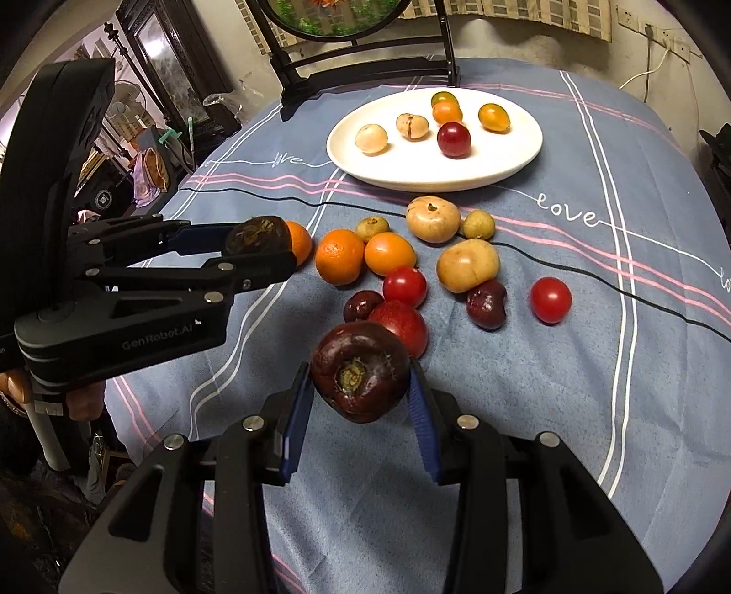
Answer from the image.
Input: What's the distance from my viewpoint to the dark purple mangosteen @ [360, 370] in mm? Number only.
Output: 107
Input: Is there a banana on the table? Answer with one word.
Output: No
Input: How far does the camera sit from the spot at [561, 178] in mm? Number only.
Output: 218
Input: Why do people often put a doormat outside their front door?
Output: It lets people wipe dirt and water off their shoes before going inside.
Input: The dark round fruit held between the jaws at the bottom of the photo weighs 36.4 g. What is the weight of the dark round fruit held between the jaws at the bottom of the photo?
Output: 36.4 g
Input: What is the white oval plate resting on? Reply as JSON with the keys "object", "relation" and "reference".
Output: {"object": "white oval plate", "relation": "on", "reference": "table covered with a blue-grey cloth"}
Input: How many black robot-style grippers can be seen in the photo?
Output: Two grippers
